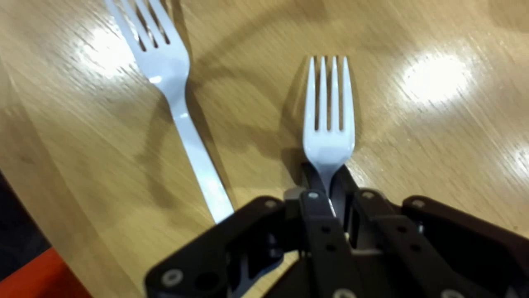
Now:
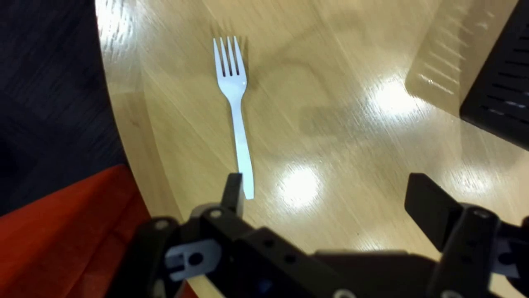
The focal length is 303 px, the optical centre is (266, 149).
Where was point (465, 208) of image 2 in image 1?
on the gripper
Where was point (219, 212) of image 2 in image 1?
on the gripper
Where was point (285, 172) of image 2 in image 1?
hidden
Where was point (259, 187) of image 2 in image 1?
hidden
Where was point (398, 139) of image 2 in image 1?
[488, 114]
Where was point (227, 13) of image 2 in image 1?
out of view
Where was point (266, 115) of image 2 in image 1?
[238, 109]
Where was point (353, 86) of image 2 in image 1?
[388, 28]
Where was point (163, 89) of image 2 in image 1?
[51, 93]
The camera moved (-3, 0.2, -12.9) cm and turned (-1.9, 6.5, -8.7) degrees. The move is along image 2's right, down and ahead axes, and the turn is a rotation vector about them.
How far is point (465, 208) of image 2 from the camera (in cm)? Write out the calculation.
Match in image 1: it moves with the camera, so can't triangulate
Depth ≈ 12.1 cm
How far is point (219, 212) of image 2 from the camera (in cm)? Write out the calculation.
Match in image 1: it moves with the camera, so can't triangulate
Depth ≈ 11.5 cm
